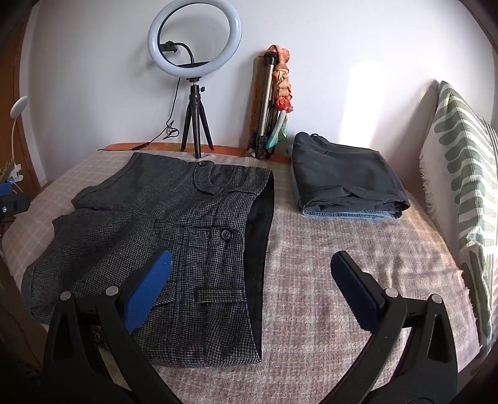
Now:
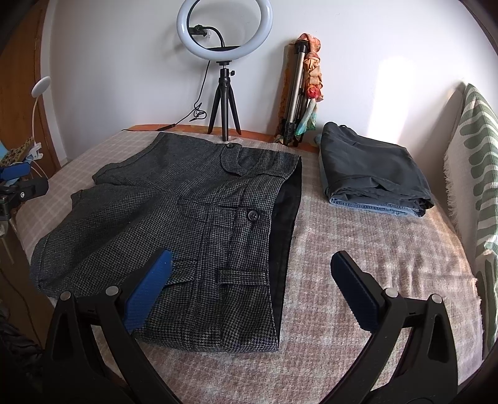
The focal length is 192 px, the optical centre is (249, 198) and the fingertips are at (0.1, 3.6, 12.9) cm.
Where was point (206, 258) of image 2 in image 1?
[184, 279]
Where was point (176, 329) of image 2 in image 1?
[163, 348]
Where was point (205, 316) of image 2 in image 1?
[188, 335]
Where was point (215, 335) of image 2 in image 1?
[198, 352]
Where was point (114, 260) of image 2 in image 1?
[99, 286]
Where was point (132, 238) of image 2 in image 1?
[113, 264]
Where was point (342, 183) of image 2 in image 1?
[314, 195]
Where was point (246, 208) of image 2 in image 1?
[220, 227]
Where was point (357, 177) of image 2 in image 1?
[329, 188]
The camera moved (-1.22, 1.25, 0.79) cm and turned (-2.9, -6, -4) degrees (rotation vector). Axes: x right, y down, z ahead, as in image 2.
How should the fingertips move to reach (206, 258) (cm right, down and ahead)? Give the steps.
Match in image 1: (184, 279)
Lens distortion: too large to triangulate
Depth: about 22.1 cm
Right of the camera: about -5.2 cm
Down from the camera: about 7.3 cm
Offset = (right, down, depth) - fingertips = (-5.2, 7.3, 22.1) - (0.1, 3.6, 12.9) = (-5.3, 3.7, 9.2) cm
If I closed now, would that point be between the fingertips? no
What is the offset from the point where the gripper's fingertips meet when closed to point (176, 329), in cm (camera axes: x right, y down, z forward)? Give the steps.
Match in image 1: (163, 348)
Lens distortion: too large to triangulate
Depth: about 13.4 cm
Right of the camera: about -6.5 cm
Down from the camera: about 11.8 cm
Offset = (right, down, depth) - fingertips = (-6.5, 11.8, 13.4) - (0.1, 3.6, 12.9) = (-6.6, 8.2, 0.5) cm
If I closed now, would that point be between the fingertips? no
